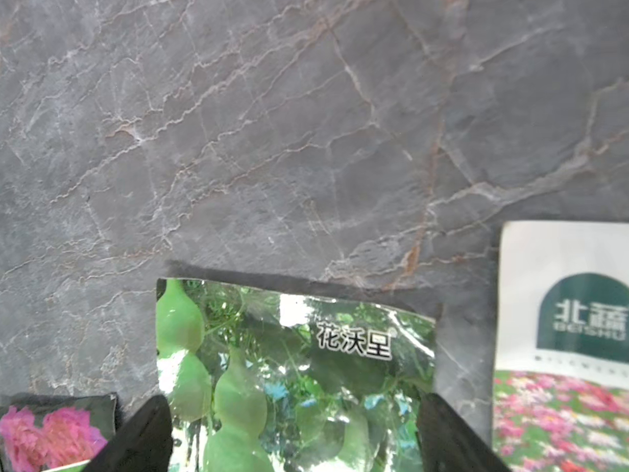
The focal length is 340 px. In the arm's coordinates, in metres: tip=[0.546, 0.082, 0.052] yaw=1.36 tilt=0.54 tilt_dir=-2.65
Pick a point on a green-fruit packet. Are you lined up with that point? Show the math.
Green-fruit packet: at (294, 387)
Spot straight below the gripper: (333, 354)
Gap right in the picture ≈ -0.015 m
Gap up in the picture ≈ -0.016 m
Picture right, in the arm's axes = (cos(yaw), sin(yaw)) = (cos(1.36), sin(1.36)) = (0.209, 0.978)
Picture up, in the arm's axes = (-sin(yaw), cos(yaw)) = (-0.978, 0.209)
Move = gap right × picture right + gap up × picture up = -0.015 × (0.209, 0.978) + (-0.016) × (-0.978, 0.209) = (0.013, -0.018) m
Goal = tip + move = (0.546, 0.082) + (0.013, -0.018) = (0.559, 0.064) m
Distance to move = √(0.013² + (-0.018)²) = 0.022 m
Lined up (within 0.02 m)? 0.022 ≥ 0.02, so no
